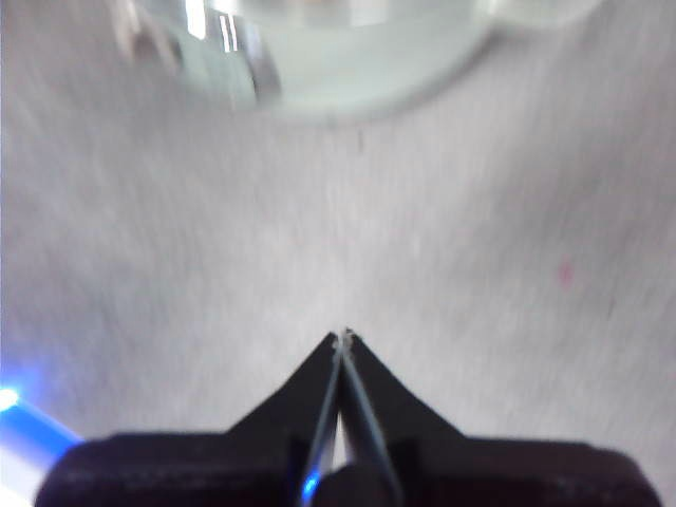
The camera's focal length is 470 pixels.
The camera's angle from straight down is 3 deg.
